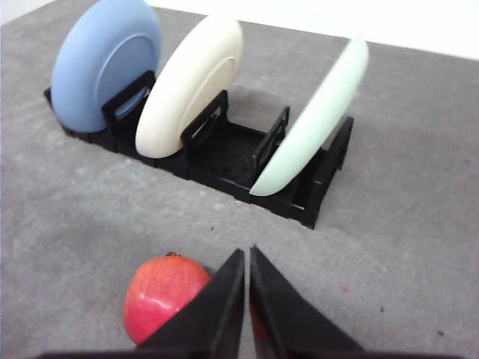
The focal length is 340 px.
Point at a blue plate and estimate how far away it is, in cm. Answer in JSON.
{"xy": [110, 46], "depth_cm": 38.3}
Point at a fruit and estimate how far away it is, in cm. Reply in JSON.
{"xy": [165, 283], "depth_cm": 27.5}
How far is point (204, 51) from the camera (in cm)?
32.7
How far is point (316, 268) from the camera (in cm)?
35.6
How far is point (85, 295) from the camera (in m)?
0.345
